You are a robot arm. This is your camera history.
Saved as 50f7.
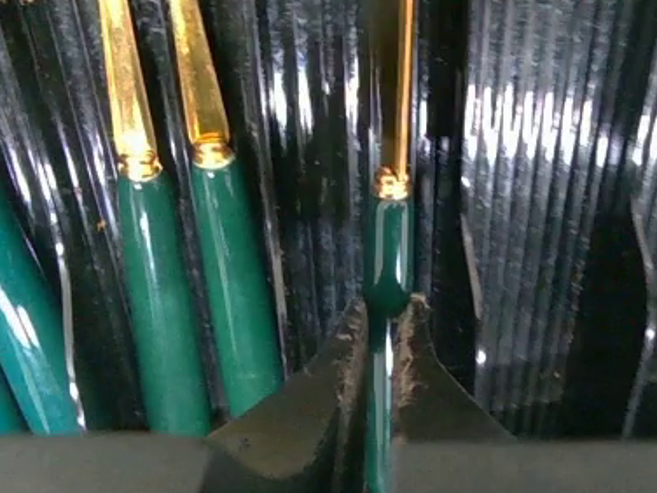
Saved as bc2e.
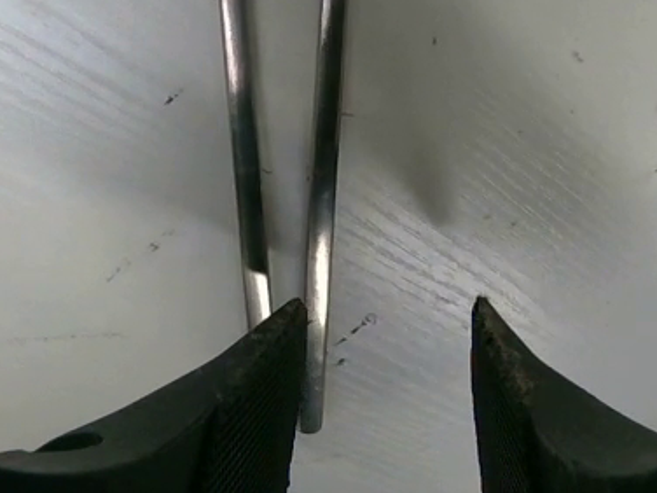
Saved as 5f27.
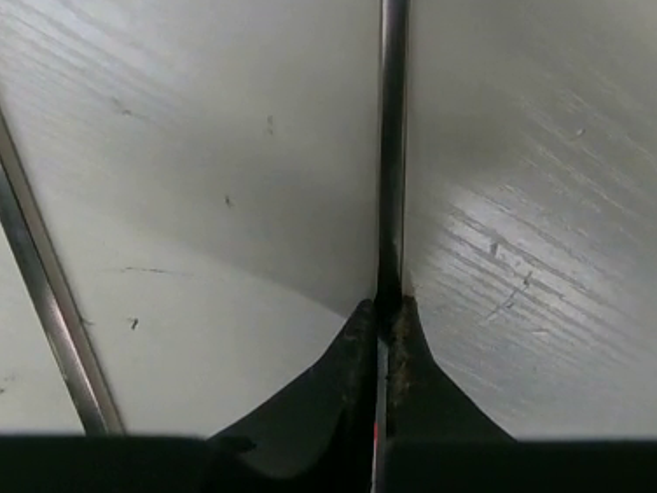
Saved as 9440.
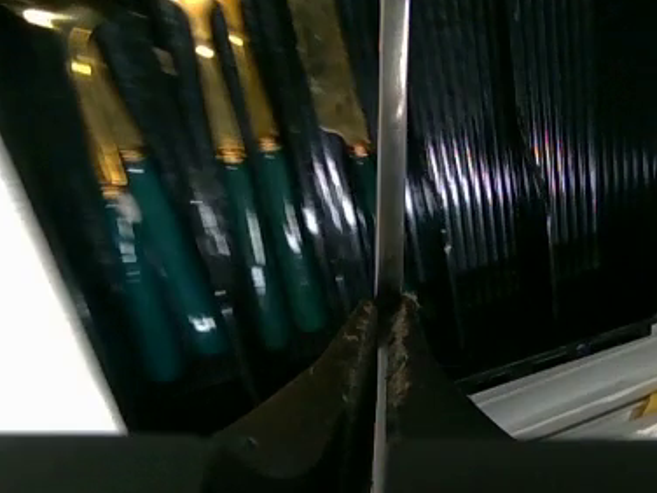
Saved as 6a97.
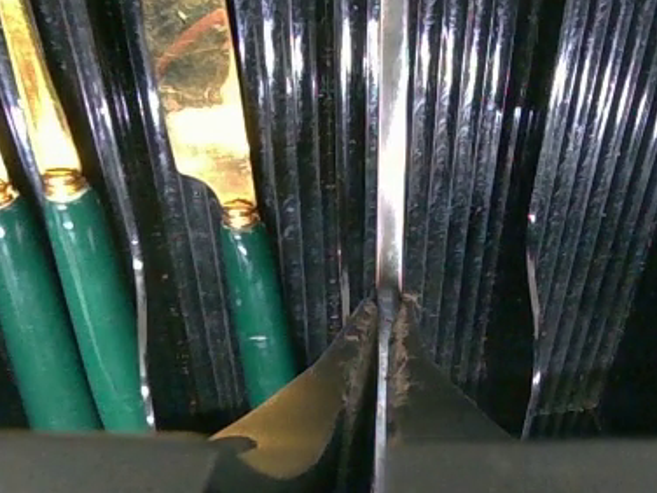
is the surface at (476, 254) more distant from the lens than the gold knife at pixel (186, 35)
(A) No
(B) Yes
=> B
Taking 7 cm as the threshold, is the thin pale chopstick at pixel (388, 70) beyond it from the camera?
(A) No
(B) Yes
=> B
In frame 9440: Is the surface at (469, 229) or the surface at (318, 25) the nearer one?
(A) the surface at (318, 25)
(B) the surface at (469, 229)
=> A
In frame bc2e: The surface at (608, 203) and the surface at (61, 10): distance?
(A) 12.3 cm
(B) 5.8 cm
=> A
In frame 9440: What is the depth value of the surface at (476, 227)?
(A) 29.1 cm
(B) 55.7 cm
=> A
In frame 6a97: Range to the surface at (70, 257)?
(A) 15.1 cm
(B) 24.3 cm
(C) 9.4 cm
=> A
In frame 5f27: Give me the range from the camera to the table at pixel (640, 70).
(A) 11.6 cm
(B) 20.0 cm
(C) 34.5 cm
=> A
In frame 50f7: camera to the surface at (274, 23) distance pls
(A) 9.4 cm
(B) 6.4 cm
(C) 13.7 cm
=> C
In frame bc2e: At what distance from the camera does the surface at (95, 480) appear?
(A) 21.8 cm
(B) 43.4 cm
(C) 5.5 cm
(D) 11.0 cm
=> C
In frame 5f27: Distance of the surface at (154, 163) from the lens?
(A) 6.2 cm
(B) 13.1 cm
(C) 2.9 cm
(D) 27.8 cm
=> B
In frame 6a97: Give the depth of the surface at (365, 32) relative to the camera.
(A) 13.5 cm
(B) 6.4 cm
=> A
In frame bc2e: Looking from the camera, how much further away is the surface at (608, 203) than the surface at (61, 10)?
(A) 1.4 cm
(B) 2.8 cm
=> B
